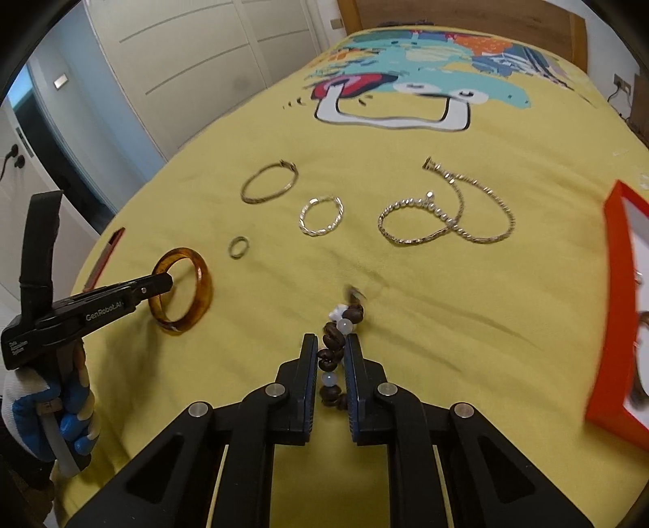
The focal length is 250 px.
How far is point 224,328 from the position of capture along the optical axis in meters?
0.17

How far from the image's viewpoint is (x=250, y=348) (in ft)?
0.53

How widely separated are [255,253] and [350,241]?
3.22 inches

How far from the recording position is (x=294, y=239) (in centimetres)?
19.9

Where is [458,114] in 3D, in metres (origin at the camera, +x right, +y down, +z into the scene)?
(0.166, -0.211, 0.242)

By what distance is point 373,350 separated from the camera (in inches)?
5.41

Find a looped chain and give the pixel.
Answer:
[444,218]

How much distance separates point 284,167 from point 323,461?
28.1 centimetres

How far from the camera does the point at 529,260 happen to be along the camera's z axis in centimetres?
13.1

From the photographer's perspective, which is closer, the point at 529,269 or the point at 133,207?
the point at 529,269

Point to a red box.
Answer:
(616, 284)

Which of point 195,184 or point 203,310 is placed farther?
point 195,184

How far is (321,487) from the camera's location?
0.10 m

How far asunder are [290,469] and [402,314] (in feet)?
0.38

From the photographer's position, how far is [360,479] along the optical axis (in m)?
0.10

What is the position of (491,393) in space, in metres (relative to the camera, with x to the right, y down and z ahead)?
(0.086, 0.062, 0.103)

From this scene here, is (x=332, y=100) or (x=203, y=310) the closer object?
(x=203, y=310)

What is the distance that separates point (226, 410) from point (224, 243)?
7.45 inches

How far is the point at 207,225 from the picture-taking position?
0.822 feet
